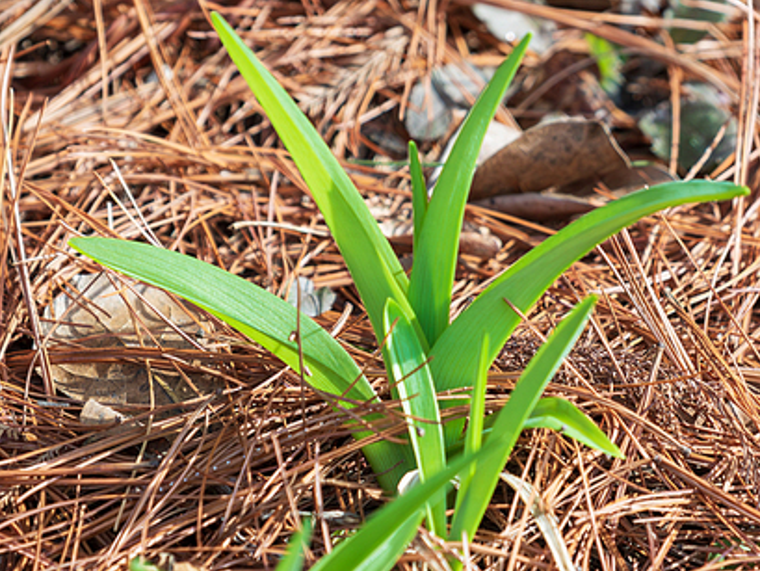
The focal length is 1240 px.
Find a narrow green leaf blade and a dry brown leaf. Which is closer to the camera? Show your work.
Narrow green leaf blade: at (257, 330), depth ≈ 34.4 cm
Dry brown leaf: at (117, 331), depth ≈ 40.8 cm
Comparison: 34.4 < 40.8
Closer to the camera: narrow green leaf blade
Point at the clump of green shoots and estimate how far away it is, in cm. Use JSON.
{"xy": [413, 305], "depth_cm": 36.3}
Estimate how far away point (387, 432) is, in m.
0.35
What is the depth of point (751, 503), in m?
0.37
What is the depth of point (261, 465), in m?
0.38
